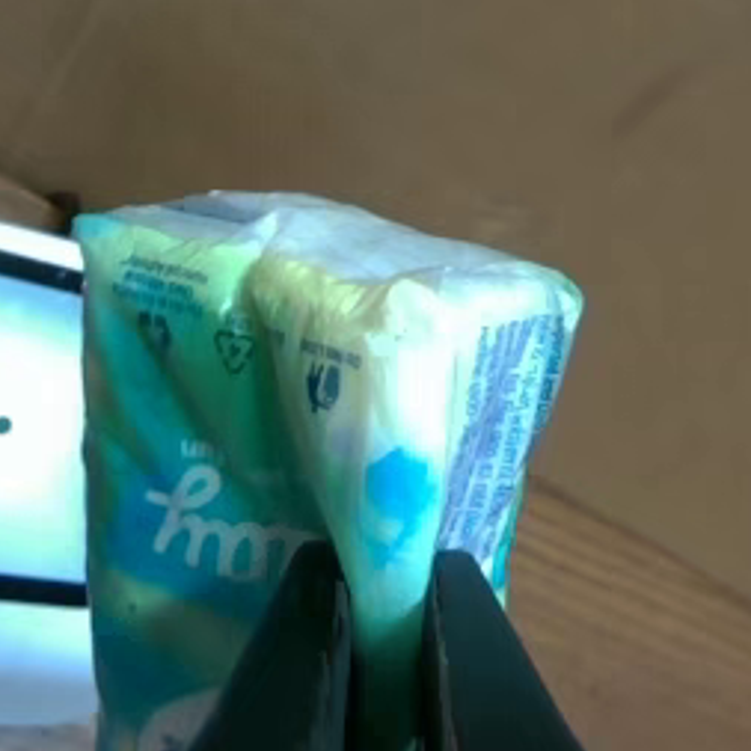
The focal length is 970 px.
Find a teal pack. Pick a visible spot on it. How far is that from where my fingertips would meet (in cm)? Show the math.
Where the fingertips would meet: pixel (410, 597), depth ≈ 9.5 cm
Teal pack: pixel (325, 351), depth ≈ 8.2 cm
Forward = object depth - fingertip depth = 8.2 - 9.5 = -1.3 cm
Right of the fingertips ≈ -0.7 cm
Down from the fingertips ≈ -2.6 cm
Distance = √(forward² + right² + down²) = √((-1.3)² + (-0.7)² + (-2.6)²) = 3.0 cm
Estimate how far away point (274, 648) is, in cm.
7.1
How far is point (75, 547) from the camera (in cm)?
24.4
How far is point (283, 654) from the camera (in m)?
0.071
